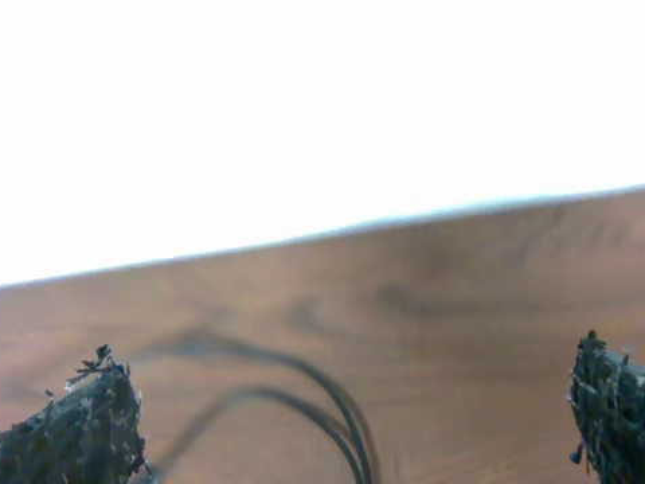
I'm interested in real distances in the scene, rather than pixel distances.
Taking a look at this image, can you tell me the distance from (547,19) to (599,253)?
213mm

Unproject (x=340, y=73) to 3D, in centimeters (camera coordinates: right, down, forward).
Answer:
(1.2, -10.8, 27.9)

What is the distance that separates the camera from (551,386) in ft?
1.032

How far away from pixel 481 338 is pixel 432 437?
3.45 inches

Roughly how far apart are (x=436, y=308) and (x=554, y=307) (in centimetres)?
9.6

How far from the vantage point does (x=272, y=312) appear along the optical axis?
1.232 feet

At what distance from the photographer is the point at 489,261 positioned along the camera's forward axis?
38.1 centimetres

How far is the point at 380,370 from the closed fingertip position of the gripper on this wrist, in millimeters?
254

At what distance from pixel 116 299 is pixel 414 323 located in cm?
26.5

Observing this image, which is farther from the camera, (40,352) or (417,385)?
(40,352)

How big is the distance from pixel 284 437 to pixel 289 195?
0.187 metres

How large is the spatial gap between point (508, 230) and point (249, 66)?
27.1cm

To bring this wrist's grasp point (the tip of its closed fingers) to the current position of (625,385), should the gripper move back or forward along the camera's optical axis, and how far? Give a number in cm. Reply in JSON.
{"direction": "back", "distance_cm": 2.1}

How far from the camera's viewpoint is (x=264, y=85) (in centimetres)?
28.0

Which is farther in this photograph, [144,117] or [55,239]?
[55,239]

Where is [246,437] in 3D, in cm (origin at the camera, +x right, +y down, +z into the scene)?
(-5.5, 14.2, 31.9)

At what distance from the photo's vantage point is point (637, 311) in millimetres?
339

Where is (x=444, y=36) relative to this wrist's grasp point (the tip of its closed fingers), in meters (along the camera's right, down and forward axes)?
(0.072, -0.162, 0.172)

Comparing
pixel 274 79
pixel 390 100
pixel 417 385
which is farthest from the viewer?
pixel 417 385

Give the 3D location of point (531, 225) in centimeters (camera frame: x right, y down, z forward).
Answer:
(19.5, -1.6, 39.7)

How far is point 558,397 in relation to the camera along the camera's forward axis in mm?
310

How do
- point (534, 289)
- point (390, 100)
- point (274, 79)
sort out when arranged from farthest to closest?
point (534, 289) → point (390, 100) → point (274, 79)

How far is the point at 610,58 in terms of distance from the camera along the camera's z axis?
0.290 m

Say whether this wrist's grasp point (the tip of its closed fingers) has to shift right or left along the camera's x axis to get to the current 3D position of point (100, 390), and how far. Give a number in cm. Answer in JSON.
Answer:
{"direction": "left", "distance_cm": 4.7}

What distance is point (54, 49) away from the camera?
9.77 inches

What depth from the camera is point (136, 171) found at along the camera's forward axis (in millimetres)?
325

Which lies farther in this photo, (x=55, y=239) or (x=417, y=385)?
(x=55, y=239)
